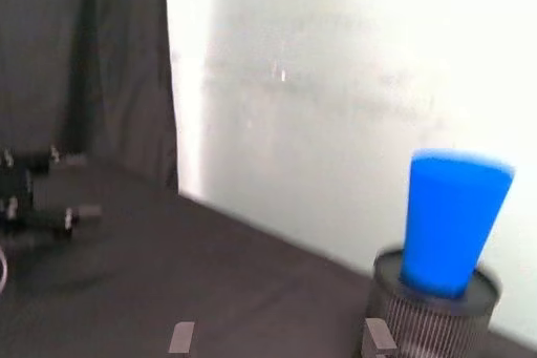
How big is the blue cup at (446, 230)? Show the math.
Physical span ≈ 10.3 cm
Edges: (430, 294), (466, 155)
Span in pixels = √((466 - 430)² + (294 - 155)²) = 144 px
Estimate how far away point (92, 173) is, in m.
0.757
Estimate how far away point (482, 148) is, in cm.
63.5
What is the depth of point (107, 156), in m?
0.944
